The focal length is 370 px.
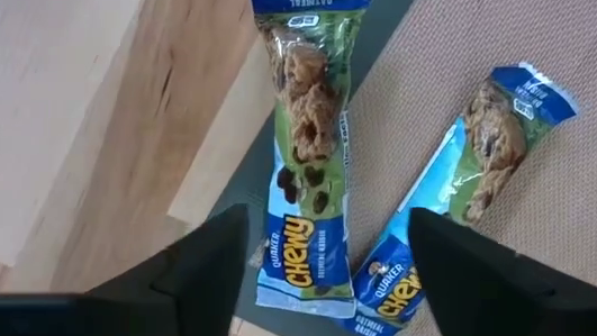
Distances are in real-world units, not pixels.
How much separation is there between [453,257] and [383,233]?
0.092m

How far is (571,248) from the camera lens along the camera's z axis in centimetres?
19.9

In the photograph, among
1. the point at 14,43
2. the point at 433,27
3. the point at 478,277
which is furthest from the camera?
the point at 433,27

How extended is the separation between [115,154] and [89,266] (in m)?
0.052

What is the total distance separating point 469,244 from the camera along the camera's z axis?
0.078 metres

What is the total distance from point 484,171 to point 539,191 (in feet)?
0.193

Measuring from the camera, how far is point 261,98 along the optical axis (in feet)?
0.522

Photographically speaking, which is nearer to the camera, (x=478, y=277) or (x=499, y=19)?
(x=478, y=277)

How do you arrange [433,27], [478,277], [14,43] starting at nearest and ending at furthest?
[478,277], [14,43], [433,27]

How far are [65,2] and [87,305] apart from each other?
14.8cm

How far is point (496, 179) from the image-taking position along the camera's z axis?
15.6 cm

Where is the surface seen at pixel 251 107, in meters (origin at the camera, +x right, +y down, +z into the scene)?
(-0.021, -0.027, 0.159)

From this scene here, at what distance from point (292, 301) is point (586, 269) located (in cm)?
17.0

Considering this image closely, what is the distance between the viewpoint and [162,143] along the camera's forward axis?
0.156 m

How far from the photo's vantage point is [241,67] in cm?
15.5

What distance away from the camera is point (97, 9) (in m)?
0.143

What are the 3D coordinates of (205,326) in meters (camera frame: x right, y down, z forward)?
(-0.018, 0.030, 0.069)

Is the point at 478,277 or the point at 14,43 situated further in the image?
the point at 14,43

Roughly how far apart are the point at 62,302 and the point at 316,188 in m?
0.113

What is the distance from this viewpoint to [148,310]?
0.049 m

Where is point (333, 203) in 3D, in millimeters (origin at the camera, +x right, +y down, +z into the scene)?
(14, 14, 147)

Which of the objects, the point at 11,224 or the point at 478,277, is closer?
the point at 478,277

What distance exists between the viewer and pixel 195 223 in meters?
0.164
